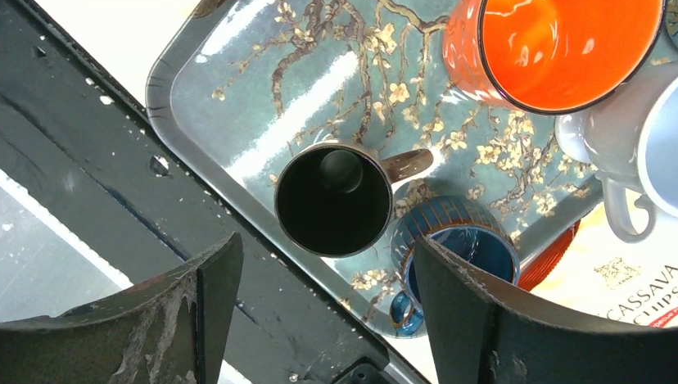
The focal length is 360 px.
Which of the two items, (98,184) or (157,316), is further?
(98,184)

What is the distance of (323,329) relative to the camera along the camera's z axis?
1.064 ft

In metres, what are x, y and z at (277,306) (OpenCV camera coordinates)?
(-0.055, 0.103, 0.319)

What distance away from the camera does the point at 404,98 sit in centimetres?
26.5

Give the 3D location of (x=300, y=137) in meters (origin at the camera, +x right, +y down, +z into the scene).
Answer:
(-0.030, -0.043, 0.277)

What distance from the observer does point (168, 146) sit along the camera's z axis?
26.9 cm

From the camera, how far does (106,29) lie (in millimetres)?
268

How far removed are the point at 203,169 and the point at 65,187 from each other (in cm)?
12.6

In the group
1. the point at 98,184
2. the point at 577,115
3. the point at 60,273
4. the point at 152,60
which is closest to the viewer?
the point at 577,115

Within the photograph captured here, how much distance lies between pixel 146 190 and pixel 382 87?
0.212 metres

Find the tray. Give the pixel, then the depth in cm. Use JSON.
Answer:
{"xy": [235, 85], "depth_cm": 27.0}

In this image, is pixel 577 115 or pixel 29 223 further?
pixel 29 223

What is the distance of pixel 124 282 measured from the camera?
1.034 feet

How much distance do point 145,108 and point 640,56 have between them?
12.77 inches

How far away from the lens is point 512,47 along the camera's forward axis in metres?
0.250

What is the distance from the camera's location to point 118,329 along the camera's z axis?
0.062 m

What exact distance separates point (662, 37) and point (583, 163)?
0.097 metres

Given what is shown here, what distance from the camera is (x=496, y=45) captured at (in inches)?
9.84

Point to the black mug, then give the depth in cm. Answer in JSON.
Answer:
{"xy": [332, 197], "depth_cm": 27.0}
